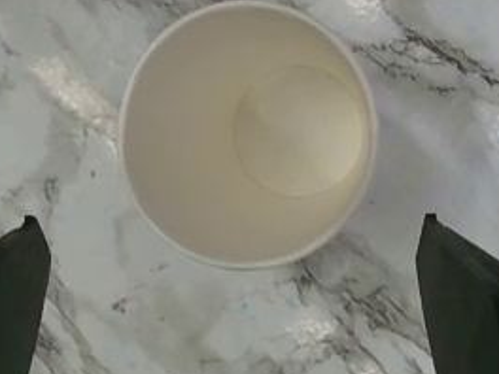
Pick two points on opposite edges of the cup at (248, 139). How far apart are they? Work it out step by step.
Real size ≈ 8.8 cm
Opposite edges: (248, 0), (248, 267)
Size in pixels = 267 − 0 = 267 px
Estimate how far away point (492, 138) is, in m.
0.332
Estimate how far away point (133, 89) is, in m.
0.252
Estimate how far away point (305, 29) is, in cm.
24.9
